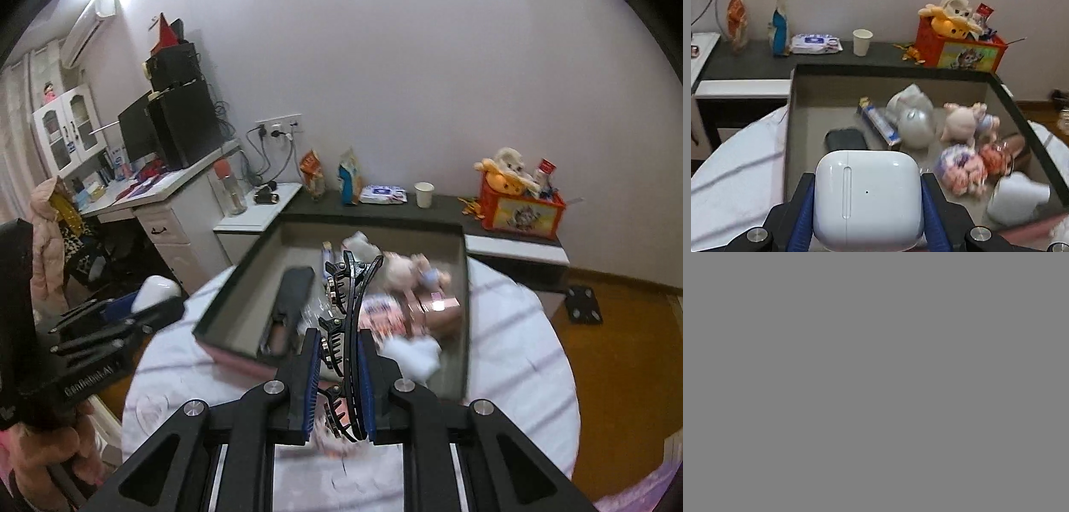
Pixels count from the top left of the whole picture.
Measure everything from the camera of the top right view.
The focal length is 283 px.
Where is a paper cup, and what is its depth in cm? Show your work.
Location: (862, 42)
Edges: (856, 55), (864, 28)
Apparent span = √((864 - 856)² + (55 - 28)²) = 28 px
True span ≈ 11.0 cm
Distance = focal length · true span / apparent span = 283 · 11.0 / 28 = 111.2 cm
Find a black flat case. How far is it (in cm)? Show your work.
Location: (845, 139)
Edges: (824, 141), (864, 138)
Apparent span = √((864 - 824)² + (141 - 138)²) = 40 px
True span ≈ 4.6 cm
Distance = focal length · true span / apparent span = 283 · 4.6 / 40 = 32.5 cm
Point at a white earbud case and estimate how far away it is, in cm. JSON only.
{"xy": [868, 201], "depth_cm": 10.4}
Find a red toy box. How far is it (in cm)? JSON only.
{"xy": [957, 47], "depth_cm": 100.4}
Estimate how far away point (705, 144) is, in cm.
93.9
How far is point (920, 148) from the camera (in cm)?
33.1
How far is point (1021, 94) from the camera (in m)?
1.597
